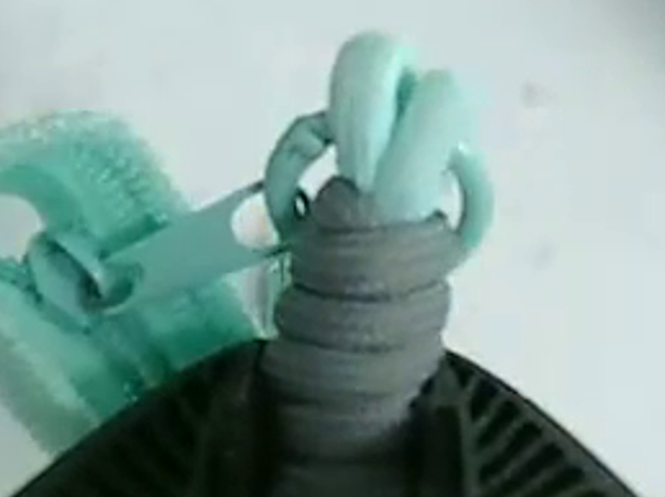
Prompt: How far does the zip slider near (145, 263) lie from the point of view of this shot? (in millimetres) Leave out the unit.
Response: 137

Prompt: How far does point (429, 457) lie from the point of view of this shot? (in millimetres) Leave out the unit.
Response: 120

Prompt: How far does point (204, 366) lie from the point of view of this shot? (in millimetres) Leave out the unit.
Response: 126

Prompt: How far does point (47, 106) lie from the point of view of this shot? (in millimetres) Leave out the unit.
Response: 354

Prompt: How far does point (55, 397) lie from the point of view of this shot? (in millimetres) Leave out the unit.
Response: 133

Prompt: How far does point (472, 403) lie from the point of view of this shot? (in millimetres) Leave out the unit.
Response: 122

